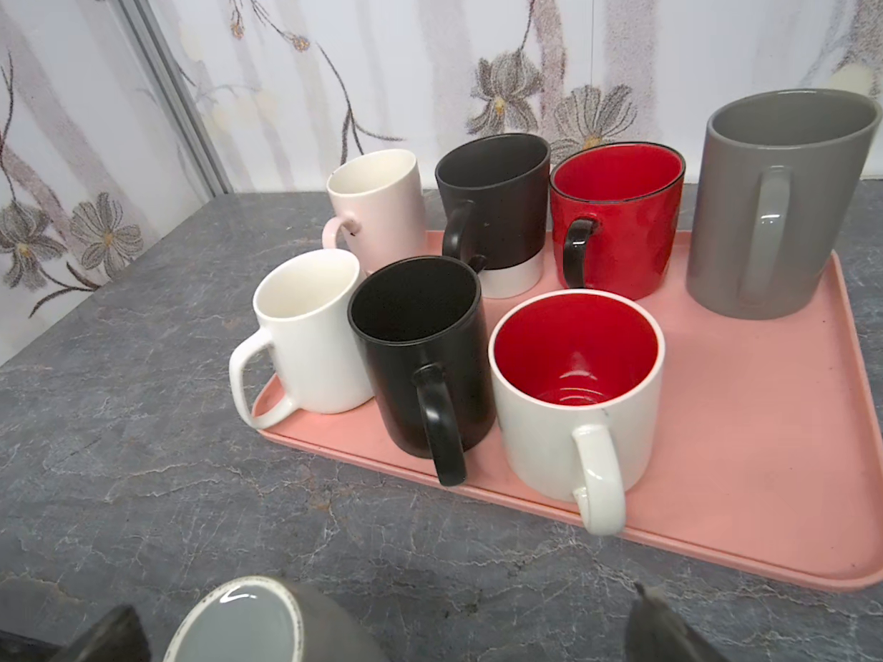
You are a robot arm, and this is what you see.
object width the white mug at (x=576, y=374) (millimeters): 76
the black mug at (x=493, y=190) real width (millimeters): 79
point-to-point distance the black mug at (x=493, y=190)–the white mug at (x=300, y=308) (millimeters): 164
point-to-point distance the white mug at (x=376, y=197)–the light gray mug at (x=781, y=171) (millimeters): 258
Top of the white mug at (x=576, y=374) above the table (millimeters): 83
